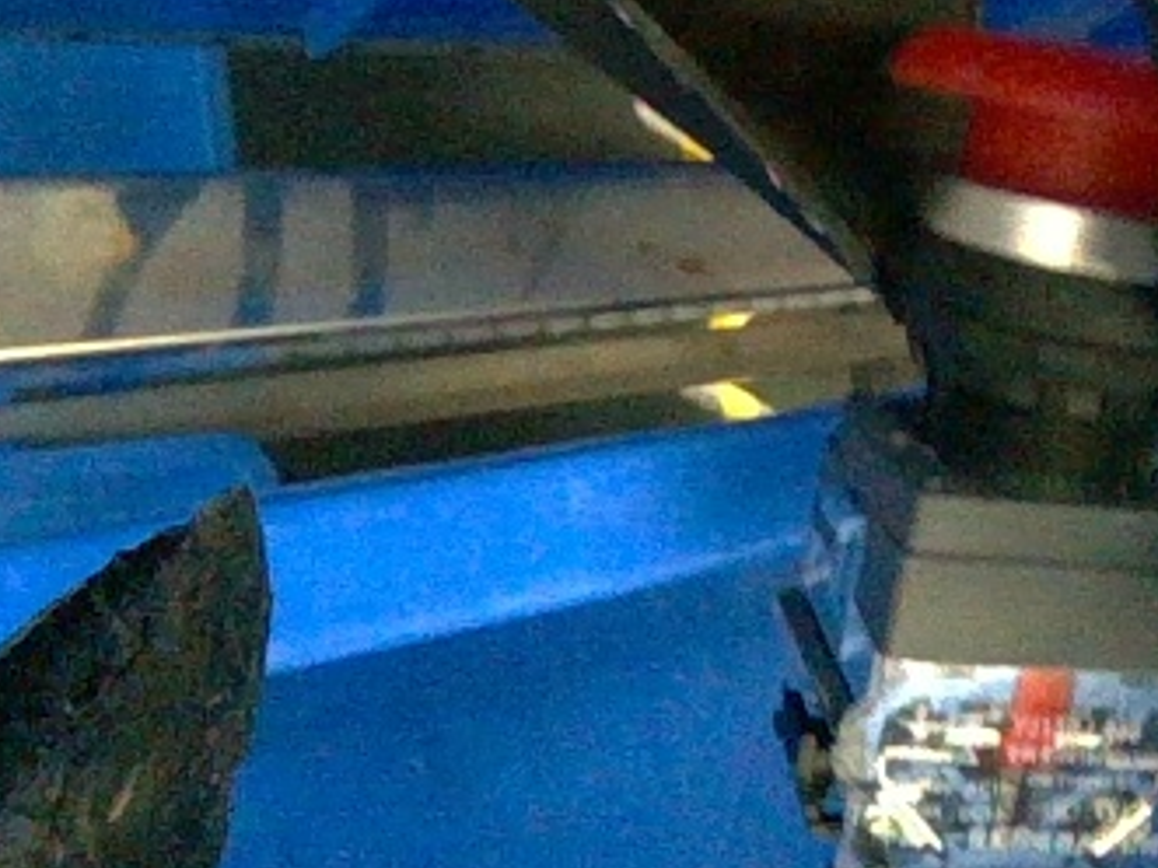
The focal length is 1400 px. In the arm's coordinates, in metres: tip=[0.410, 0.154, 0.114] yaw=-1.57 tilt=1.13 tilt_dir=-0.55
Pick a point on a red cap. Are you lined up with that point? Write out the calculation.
Red cap: pixel (1072, 127)
Spot straight below the gripper: (300, 597)
Offset right in the picture ≈ 0.016 m
Offset up in the picture ≈ 0.034 m
Picture right, in the arm's axes = (cos(yaw), sin(yaw)) = (cos(-1.57), sin(-1.57)) = (0.001, -1.000)
Picture up, in the arm's axes = (-sin(yaw), cos(yaw)) = (1.000, 0.001)
Move = offset right × picture right + offset up × picture up = 0.016 × (0.001, -1.000) + 0.034 × (1.000, 0.001) = (0.034, -0.016) m
New position = tip + move = (0.410, 0.154) + (0.034, -0.016) = (0.444, 0.138) m
Distance to move = √(0.034² + (-0.016)²) = 0.038 m
Lined up (within 0.02 m)? 0.038 ≥ 0.02, so no
